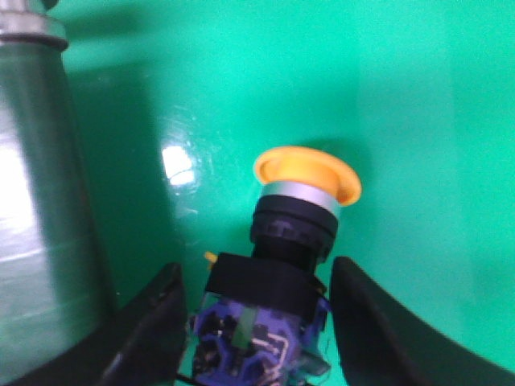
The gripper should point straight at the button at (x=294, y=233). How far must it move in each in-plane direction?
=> Right 0.9 centimeters, up 1.5 centimeters.
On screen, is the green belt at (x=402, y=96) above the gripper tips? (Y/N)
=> Y.
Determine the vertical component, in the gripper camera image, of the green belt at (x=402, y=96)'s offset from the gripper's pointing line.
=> Up 4.6 centimeters.
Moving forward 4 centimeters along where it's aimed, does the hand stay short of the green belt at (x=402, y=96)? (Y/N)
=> Y.
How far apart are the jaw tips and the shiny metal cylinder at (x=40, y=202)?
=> 6.5 centimeters.
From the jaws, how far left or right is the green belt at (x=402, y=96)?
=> Right 6.0 centimeters.
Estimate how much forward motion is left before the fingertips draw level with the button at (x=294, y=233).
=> 0.8 centimeters.
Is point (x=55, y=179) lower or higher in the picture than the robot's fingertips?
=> Higher.
